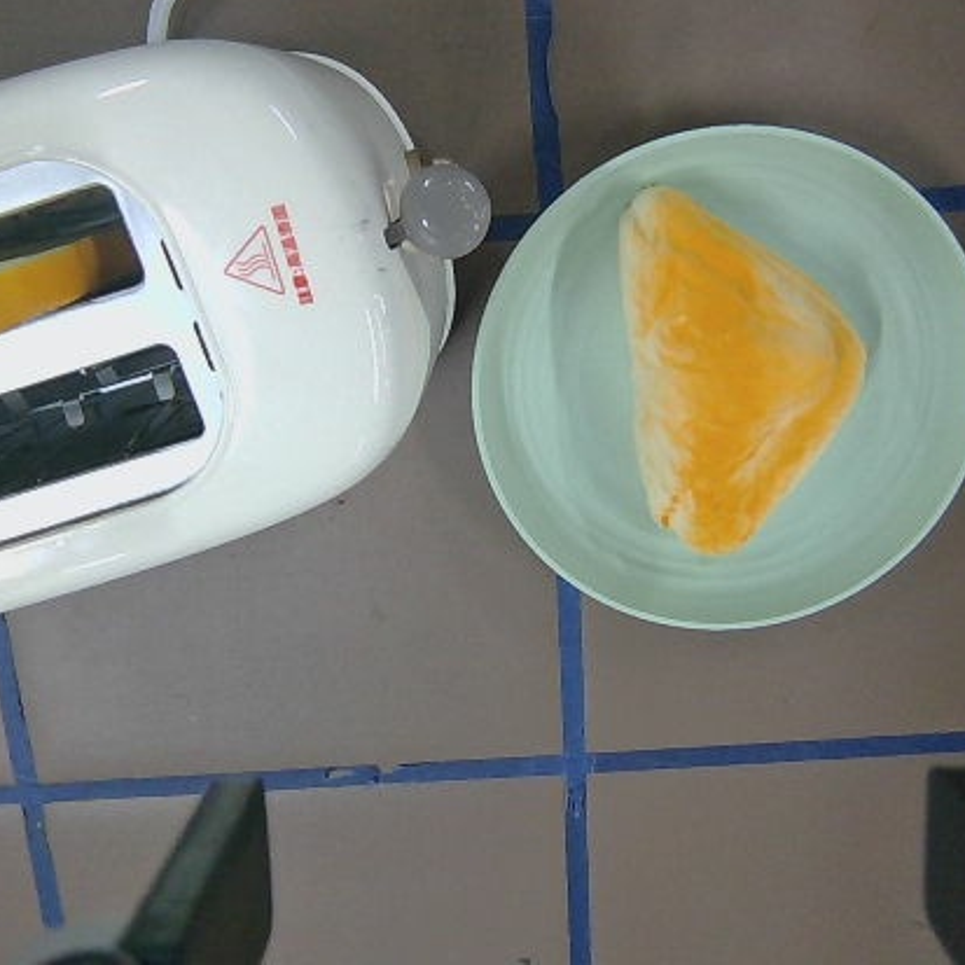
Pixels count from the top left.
compared to the small grey round knob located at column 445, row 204, the toaster is more to the left in this shot.
best vertical move in the frame to get away from the small grey round knob: down
